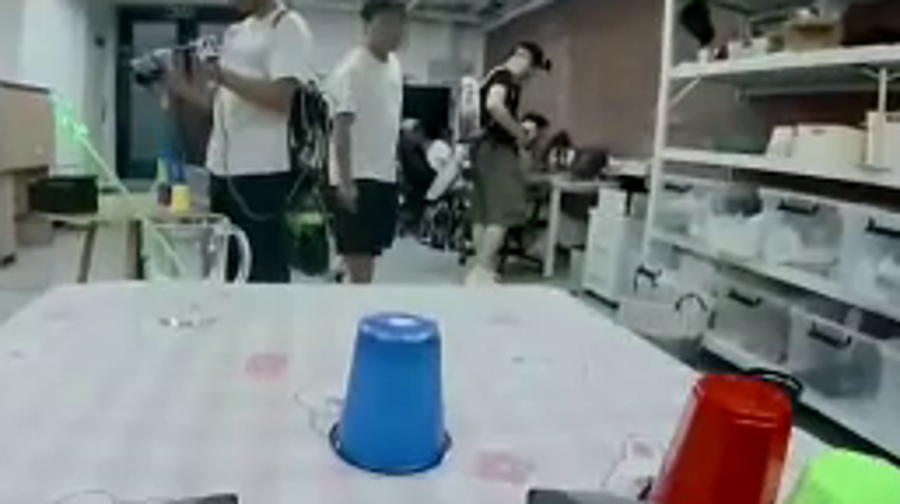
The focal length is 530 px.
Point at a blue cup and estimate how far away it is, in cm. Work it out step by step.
Location: (393, 393)
Edges: (348, 393), (439, 393)
Span in pixels = 439 - 348 = 91 px
Physical span ≈ 5.0 cm
Distance = focal length × physical span / span in pixels = 530 × 5.0 / 91 = 29.1 cm
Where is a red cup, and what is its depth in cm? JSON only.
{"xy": [730, 449], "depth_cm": 20.4}
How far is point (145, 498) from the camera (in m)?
0.237
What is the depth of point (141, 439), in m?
0.289
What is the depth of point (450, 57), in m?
5.789
